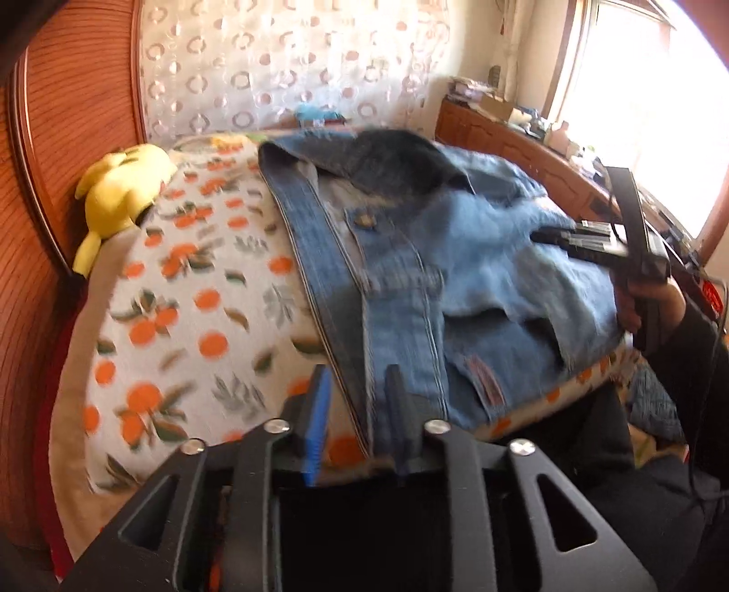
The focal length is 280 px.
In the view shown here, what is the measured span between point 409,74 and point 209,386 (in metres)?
2.288

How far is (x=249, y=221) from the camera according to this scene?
25.5cm

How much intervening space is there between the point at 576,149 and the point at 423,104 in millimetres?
1214

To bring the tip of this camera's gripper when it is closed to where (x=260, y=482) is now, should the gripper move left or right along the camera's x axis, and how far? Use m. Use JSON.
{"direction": "left", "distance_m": 0.024}

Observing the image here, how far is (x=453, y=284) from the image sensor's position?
0.217m

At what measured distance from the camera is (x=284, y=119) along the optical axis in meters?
1.619

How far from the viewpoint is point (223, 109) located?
4.635 ft

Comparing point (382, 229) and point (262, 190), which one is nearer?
point (382, 229)

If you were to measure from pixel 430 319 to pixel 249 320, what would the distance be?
12.1 cm

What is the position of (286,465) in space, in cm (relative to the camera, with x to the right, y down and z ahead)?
(-2.0, 4.5, 6.9)

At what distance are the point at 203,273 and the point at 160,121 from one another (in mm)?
2076

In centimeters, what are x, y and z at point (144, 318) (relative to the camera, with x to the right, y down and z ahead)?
(-16.1, 0.8, 16.8)

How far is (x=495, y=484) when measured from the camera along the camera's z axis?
2.55 inches

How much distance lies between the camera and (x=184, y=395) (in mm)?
142

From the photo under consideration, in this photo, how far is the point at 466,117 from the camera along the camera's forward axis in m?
1.608

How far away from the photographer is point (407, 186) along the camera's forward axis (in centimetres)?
31.7

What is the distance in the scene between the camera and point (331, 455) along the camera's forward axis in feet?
0.464

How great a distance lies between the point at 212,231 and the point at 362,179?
0.184 meters

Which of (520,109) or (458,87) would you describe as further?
(458,87)

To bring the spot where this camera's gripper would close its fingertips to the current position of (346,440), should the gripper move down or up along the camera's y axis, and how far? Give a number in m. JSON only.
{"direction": "down", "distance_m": 0.040}

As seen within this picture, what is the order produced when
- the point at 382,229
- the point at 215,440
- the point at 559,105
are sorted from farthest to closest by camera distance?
the point at 559,105
the point at 382,229
the point at 215,440

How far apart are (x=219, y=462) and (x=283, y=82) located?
2.114 meters

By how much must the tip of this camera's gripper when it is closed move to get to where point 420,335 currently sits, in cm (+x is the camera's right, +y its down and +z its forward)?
(3.7, -1.8, 3.7)

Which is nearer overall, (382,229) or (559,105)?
(382,229)

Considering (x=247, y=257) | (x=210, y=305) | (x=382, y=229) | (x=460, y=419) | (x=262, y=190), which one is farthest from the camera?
(x=262, y=190)

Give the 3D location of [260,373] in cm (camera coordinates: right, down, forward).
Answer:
(-6.0, 4.0, 16.1)

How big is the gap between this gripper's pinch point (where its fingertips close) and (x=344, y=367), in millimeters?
42
